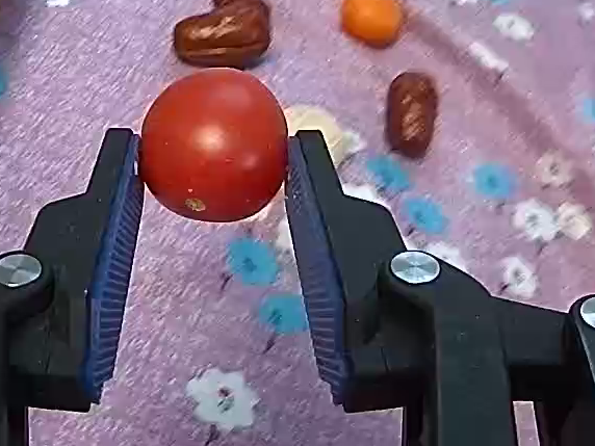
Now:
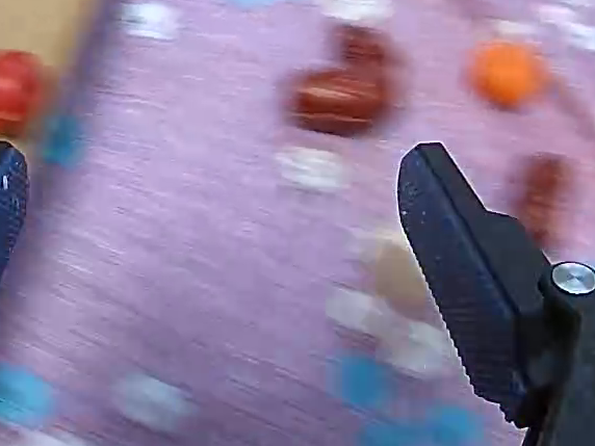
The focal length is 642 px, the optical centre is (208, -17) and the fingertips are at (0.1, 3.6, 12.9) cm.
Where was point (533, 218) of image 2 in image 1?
[405, 124]
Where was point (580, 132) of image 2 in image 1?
[453, 62]
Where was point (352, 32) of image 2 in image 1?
out of view
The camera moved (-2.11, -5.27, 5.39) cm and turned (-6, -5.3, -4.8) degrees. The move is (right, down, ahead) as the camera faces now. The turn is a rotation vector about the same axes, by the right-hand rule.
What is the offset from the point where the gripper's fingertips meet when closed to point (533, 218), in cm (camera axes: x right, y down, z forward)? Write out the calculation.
Match in image 1: (405, 124)
Lens distortion: too large to triangulate
Depth by eye ≈ 22.6 cm
Right of the camera ≈ 13.3 cm
Down from the camera ≈ 9.6 cm
From the fingertips = (right, down, depth) - fingertips = (13.3, 9.6, 22.6) - (0.1, 3.6, 12.9) = (13.2, 6.0, 9.7) cm
If I closed now, would that point be between the fingertips? no
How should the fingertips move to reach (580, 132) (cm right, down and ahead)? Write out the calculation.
Match in image 1: (453, 62)
Lens distortion: too large to triangulate
Depth by eye ≈ 27.0 cm
Right of the camera ≈ 18.2 cm
Down from the camera ≈ 7.3 cm
From the fingertips = (right, down, depth) - fingertips = (18.2, 7.3, 27.0) - (0.1, 3.6, 12.9) = (18.1, 3.7, 14.1) cm
If I closed now, would that point be between the fingertips? no
